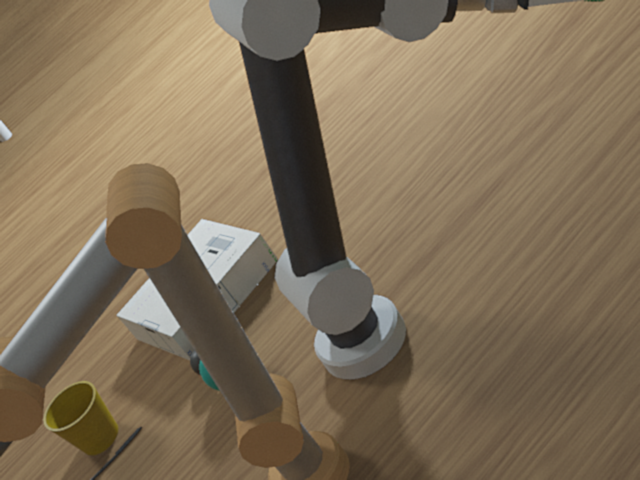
Can you tell me whether point x=46, y=274 or the cup at x=90, y=426 is closer to the camera?
the cup at x=90, y=426

Quick sanity check: point x=290, y=426 more than 200 cm out from the camera? Write 1 for yes and 0 for no.
0

Depth to point x=638, y=204, please.
148 cm

Estimate, in the real 3D scene, the distance from point x=283, y=455 to the cup at x=90, y=426.
40 cm

I'm wondering how far point x=290, y=426 is from point x=488, y=227.
46 cm

Along the viewing direction, how far away is point x=283, y=455?
132 cm

